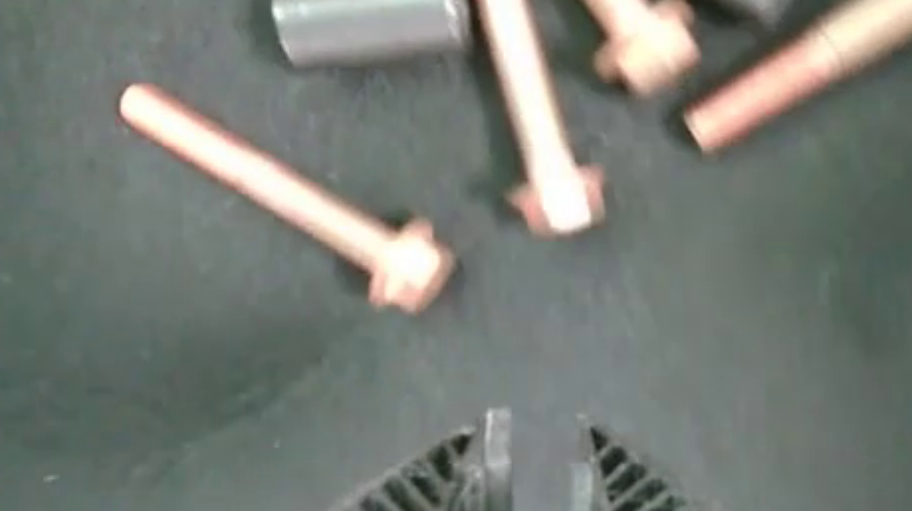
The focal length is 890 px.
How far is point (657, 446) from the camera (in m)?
0.191
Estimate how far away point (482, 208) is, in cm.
18.5
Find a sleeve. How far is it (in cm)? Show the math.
Position in the image: (367, 12)
Endpoints: (277, 33), (466, 1)
Span in pixels = sqrt((466 - 277)^2 + (33 - 1)^2) = 192 px
True span: about 3.6 cm
Depth = focal length * true span / span in pixels = 890 * 3.6 / 192 = 16.7 cm
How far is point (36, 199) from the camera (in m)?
0.194
